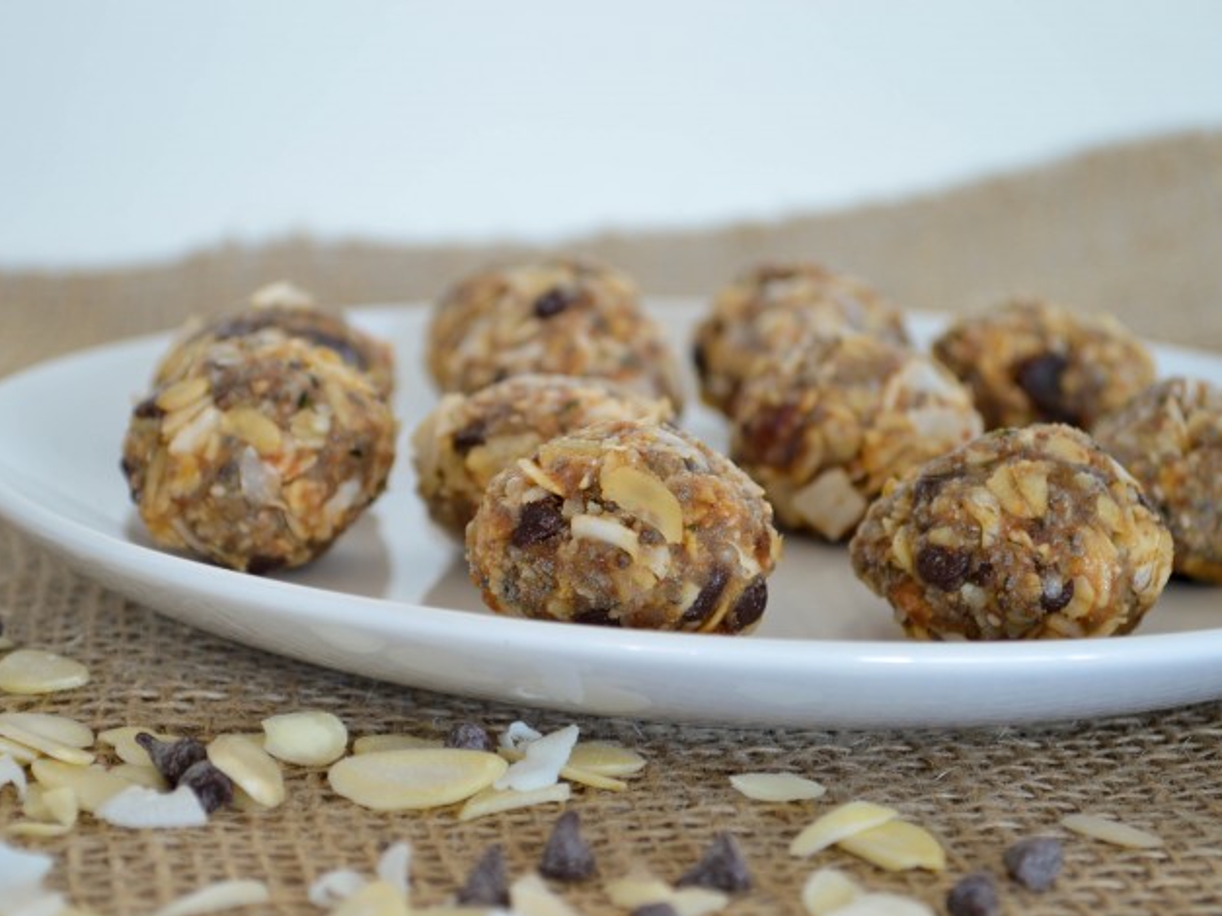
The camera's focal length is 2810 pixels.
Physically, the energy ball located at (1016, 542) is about 37 mm in length.
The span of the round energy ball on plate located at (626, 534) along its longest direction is 35 mm.
